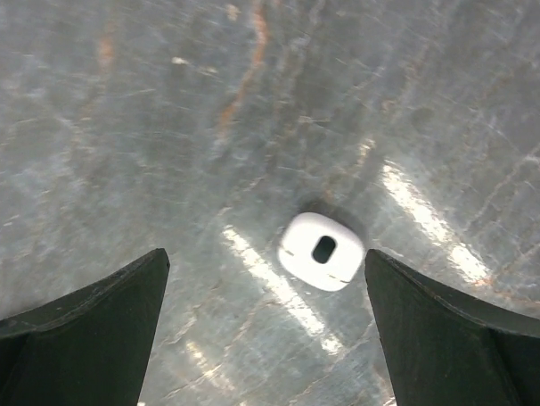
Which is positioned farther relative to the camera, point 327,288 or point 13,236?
point 13,236

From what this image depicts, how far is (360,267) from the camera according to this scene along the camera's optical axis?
244 millimetres

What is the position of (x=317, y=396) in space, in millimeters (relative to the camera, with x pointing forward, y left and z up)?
(270, -38, -152)

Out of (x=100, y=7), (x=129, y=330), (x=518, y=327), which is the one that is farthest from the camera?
(x=100, y=7)

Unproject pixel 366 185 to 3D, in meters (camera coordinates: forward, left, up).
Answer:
(0.233, -0.065, 0.012)

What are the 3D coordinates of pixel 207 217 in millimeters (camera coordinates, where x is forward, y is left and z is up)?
(257, 46, -11)

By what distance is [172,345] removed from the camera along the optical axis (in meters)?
0.285

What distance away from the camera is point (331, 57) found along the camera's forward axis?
0.727 ft

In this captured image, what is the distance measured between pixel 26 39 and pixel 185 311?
0.236 meters

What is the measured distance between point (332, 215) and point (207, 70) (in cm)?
13.1

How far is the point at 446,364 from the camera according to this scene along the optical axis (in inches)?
3.17

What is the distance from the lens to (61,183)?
10.77 inches

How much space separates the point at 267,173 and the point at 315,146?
0.122 feet

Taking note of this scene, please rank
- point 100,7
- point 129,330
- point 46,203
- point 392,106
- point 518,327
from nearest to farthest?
point 518,327
point 129,330
point 392,106
point 100,7
point 46,203

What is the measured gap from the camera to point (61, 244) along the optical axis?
0.285 m

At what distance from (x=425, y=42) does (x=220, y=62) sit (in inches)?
5.11

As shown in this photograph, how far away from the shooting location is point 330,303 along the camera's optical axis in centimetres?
25.3

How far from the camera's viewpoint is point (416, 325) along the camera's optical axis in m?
0.097

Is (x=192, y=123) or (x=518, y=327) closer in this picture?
(x=518, y=327)

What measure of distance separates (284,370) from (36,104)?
281 millimetres

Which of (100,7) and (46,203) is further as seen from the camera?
(46,203)

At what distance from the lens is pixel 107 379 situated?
0.092 metres

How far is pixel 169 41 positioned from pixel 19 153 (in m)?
0.154
